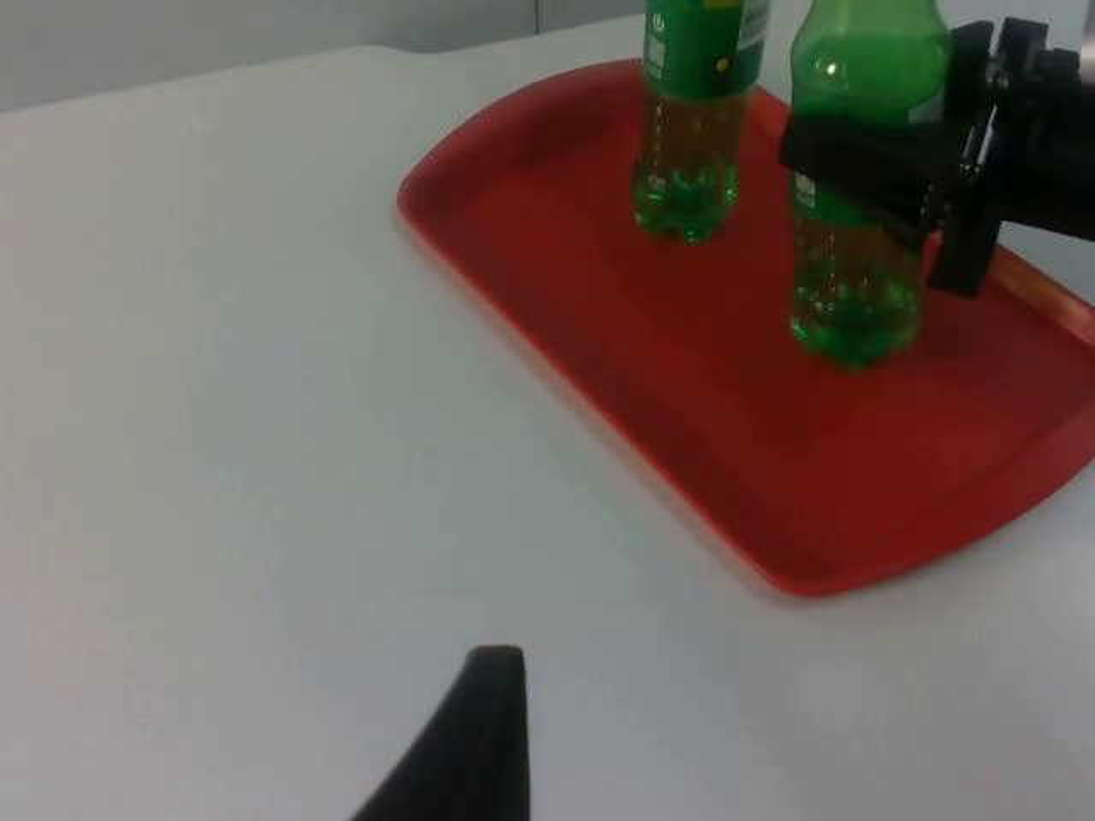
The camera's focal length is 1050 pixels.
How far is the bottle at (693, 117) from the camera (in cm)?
55.1
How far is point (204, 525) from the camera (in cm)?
47.3
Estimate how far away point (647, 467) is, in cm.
49.8
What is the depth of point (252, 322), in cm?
55.9
